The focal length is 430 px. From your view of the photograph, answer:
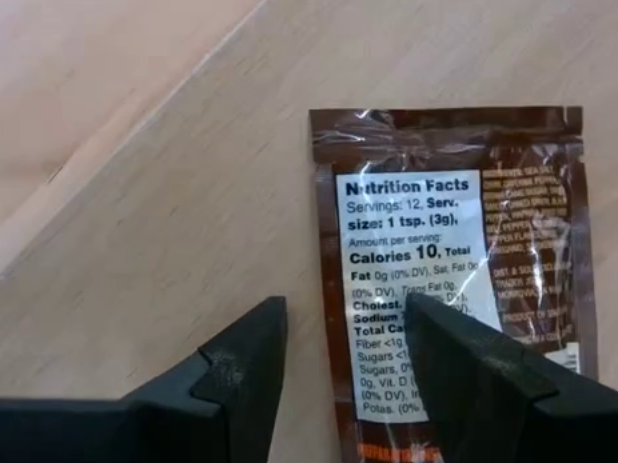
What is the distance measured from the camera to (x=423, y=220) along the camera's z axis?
10.6 centimetres

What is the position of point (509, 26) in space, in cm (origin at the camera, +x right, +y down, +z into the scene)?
(5.0, -5.1, 10.8)

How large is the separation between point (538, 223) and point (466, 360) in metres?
0.058

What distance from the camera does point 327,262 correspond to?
10.3 cm

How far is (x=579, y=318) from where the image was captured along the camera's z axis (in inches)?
4.54

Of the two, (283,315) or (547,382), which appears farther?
(283,315)

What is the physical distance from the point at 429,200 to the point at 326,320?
38mm

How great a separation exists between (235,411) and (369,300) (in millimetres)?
50

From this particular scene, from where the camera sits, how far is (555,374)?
0.064 m

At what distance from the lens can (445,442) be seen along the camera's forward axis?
0.272ft

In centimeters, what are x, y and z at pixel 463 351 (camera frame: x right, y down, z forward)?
(2.6, 2.1, 7.4)

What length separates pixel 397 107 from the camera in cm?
10.8

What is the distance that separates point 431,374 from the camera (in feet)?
0.287

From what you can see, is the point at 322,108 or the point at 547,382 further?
the point at 322,108

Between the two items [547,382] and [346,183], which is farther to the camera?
[346,183]

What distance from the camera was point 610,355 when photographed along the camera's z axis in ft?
0.390

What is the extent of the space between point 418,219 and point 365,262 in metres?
0.017

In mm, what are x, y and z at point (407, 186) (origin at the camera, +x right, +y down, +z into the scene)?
(24, -11, 106)

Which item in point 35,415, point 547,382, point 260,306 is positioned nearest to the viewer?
point 35,415

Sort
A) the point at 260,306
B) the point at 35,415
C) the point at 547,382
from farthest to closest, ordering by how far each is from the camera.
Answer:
the point at 260,306, the point at 547,382, the point at 35,415

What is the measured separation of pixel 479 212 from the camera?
4.32 inches

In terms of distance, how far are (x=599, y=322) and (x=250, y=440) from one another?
0.101 m

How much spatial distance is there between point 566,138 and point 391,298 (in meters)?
0.065
